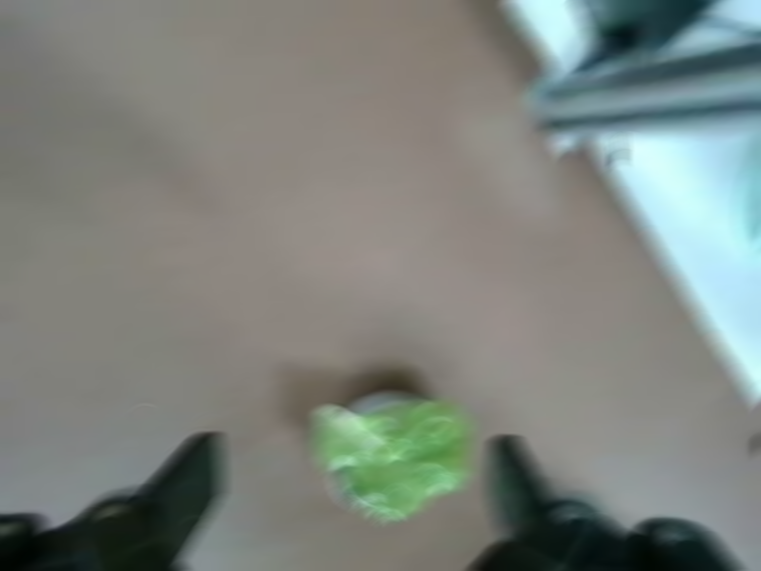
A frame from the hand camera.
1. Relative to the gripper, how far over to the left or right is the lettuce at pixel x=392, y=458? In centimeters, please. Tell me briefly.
1.3cm right to line up with the lettuce at pixel x=392, y=458.
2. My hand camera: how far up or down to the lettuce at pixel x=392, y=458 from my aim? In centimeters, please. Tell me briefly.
Just 12.9cm down.
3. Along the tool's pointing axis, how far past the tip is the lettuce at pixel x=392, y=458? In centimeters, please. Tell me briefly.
24.0cm or so.
